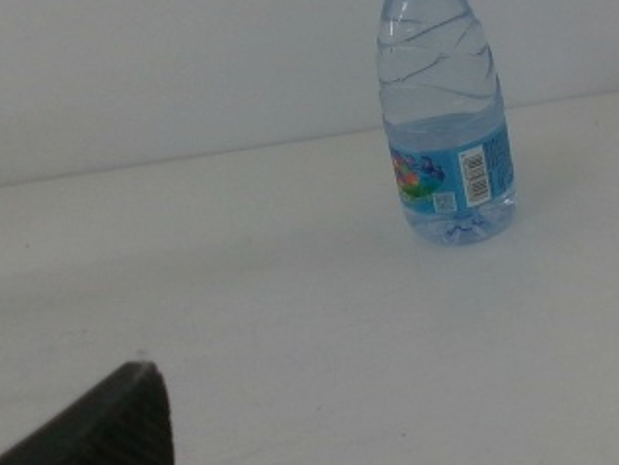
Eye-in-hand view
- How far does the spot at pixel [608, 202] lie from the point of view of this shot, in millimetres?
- Roughly 488 mm.
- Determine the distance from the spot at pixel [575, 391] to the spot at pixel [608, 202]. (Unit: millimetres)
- My estimate is 161 mm.
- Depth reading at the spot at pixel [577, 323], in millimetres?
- Approximately 401 mm.
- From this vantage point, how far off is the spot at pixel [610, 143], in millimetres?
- Estimated at 547 mm.
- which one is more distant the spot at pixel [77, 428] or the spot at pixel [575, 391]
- Probably the spot at pixel [575, 391].
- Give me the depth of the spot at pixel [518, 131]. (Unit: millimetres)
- It's roughly 594 mm from the lens.
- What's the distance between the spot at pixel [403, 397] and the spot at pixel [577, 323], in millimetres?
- Around 89 mm, point to point.
